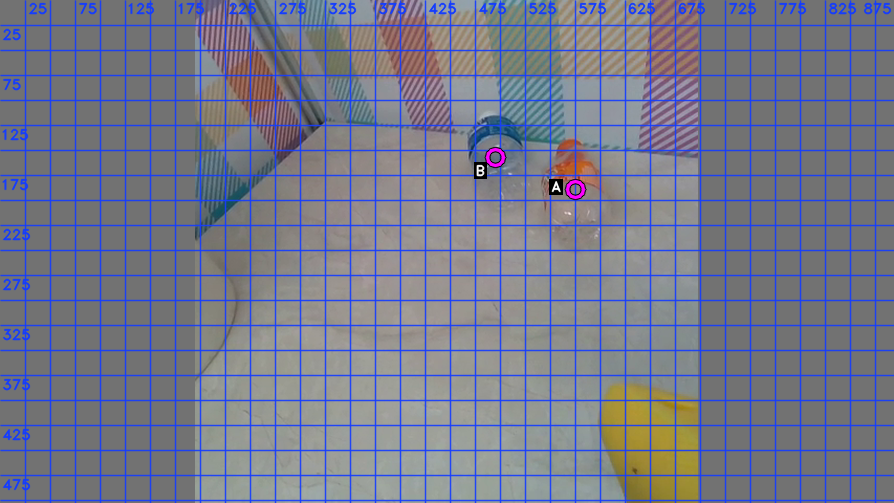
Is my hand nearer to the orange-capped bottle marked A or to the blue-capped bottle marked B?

the orange-capped bottle

